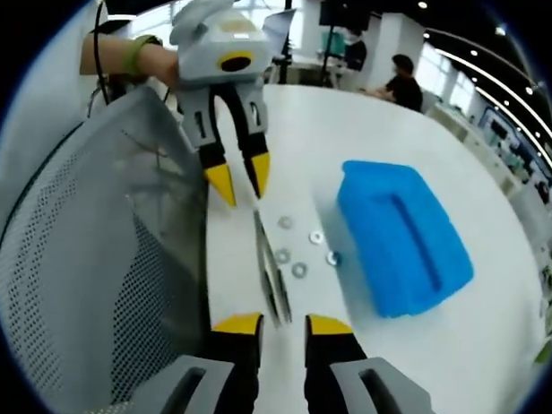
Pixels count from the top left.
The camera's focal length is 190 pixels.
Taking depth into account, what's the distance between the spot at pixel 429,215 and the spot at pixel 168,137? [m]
0.340 m.
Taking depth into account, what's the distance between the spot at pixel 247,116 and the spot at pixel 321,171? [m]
0.139 m.
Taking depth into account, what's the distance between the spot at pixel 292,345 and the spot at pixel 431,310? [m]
0.163 m.
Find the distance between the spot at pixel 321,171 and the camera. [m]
0.264 m.
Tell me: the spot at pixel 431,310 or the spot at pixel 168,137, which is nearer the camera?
The spot at pixel 431,310.
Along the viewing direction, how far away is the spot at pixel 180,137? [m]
0.219 m.
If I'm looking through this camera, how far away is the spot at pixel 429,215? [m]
0.179 m.
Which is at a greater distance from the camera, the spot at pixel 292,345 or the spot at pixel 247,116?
The spot at pixel 247,116.
